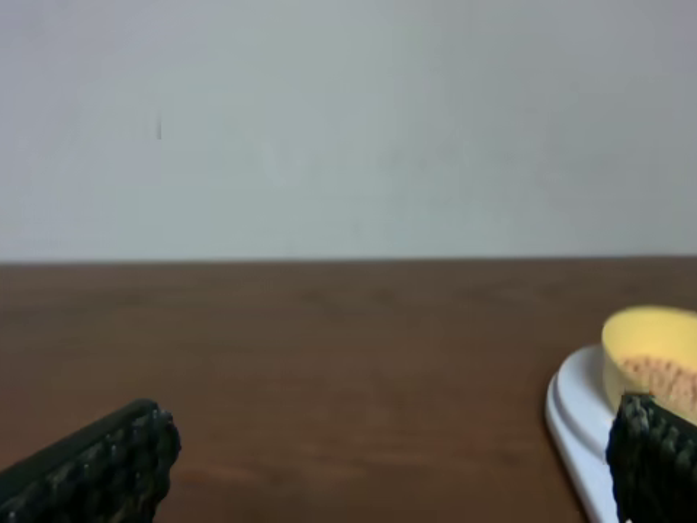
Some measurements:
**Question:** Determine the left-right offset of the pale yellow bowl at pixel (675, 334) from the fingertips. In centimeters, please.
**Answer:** right: 22 centimeters

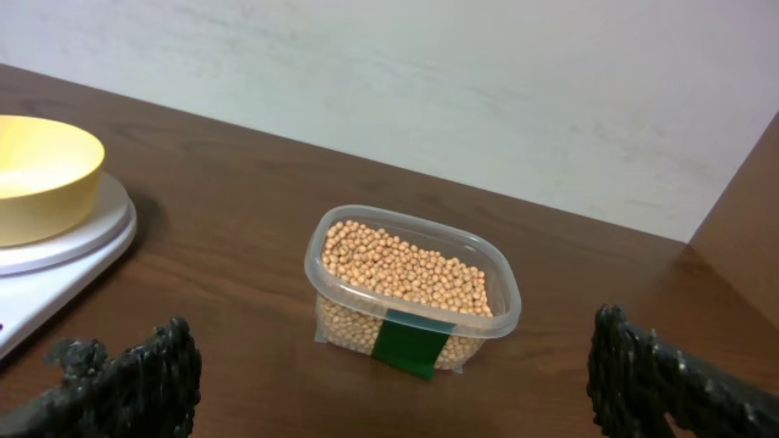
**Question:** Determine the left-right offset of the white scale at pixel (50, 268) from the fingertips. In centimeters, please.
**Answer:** left: 23 centimeters

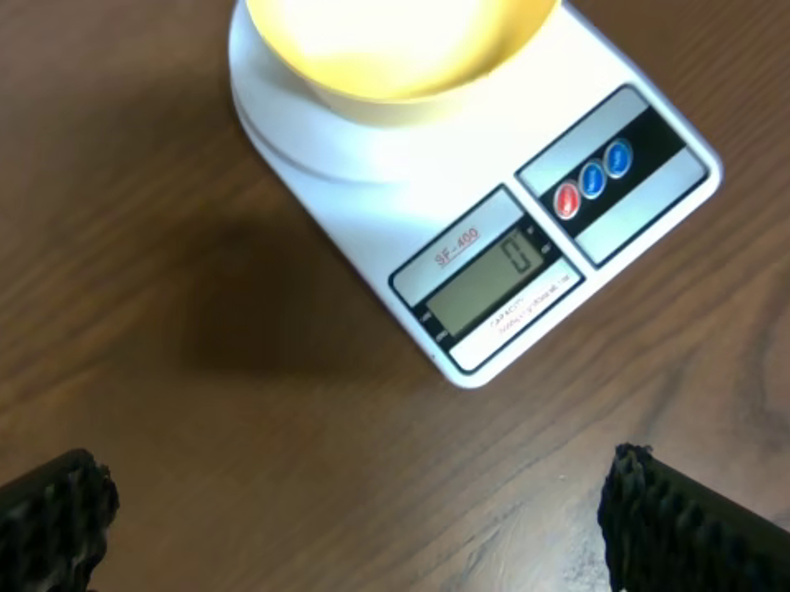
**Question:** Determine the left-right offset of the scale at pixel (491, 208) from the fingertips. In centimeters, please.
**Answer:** right: 6 centimeters

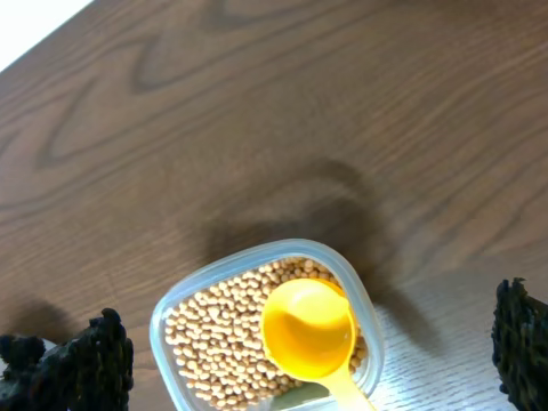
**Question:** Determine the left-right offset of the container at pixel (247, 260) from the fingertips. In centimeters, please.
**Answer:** left: 4 centimeters

